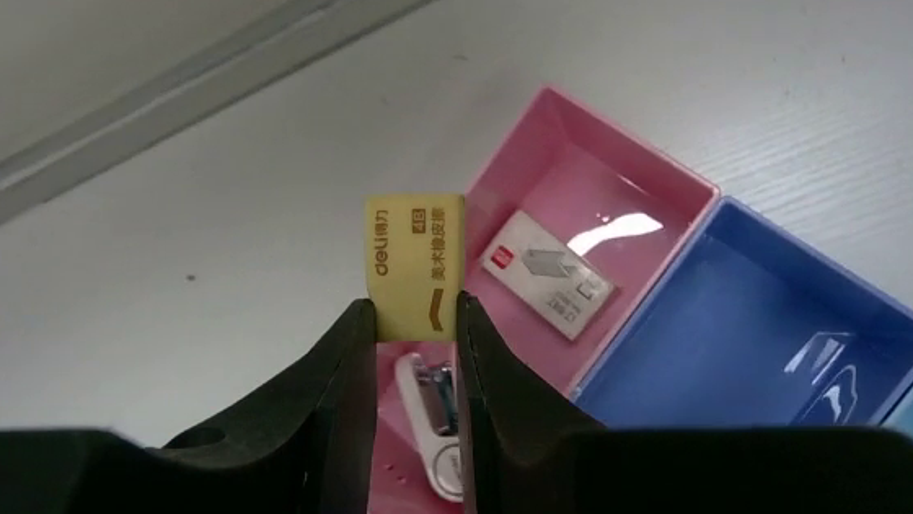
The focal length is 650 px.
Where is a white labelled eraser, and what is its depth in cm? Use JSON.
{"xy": [524, 257], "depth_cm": 27.7}
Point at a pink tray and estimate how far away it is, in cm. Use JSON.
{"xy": [618, 199], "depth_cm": 28.1}
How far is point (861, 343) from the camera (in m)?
0.239
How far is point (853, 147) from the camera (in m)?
0.263
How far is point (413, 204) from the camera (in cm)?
14.6
